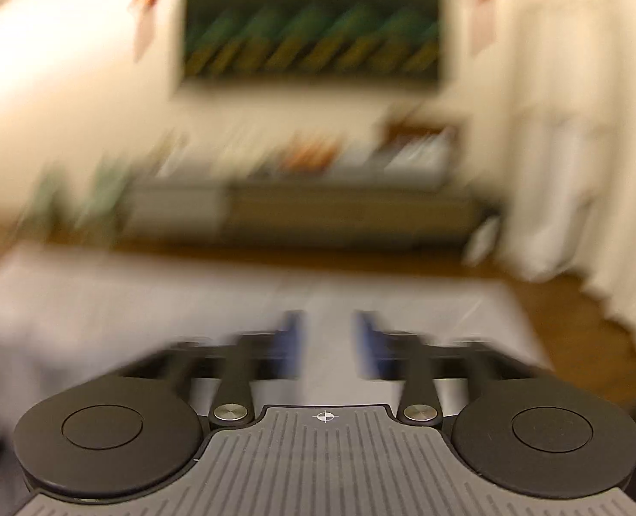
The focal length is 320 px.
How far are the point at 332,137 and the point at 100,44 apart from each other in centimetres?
161.4

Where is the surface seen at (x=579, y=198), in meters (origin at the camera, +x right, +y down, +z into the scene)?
(1.300, -0.283, 1.173)

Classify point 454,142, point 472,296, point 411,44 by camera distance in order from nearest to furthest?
point 472,296 < point 411,44 < point 454,142

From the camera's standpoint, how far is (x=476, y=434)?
0.165 ft

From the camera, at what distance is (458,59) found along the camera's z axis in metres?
1.26

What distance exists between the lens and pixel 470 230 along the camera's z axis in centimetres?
143.3

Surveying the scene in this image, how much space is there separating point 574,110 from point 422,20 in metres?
0.81

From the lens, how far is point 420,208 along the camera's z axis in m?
1.35

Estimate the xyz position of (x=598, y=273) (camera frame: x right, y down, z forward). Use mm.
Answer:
(1402, 100, 1138)

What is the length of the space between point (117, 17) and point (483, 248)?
2.54 metres

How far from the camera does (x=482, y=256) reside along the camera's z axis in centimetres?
156.6

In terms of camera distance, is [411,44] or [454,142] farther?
[454,142]

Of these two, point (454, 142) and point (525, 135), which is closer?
point (525, 135)

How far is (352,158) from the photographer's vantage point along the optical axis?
1471 mm

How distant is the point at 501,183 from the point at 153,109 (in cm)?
204.6

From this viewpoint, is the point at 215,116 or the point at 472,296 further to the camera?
the point at 215,116

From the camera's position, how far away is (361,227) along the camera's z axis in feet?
4.66

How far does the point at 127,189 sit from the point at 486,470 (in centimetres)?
178.3

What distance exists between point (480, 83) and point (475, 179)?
1.781 feet

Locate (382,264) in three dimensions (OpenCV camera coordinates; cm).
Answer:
(29.9, 3.2, 146.3)

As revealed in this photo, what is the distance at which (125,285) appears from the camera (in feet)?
1.69

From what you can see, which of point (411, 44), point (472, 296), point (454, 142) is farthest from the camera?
point (454, 142)

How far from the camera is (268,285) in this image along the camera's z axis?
0.54 meters
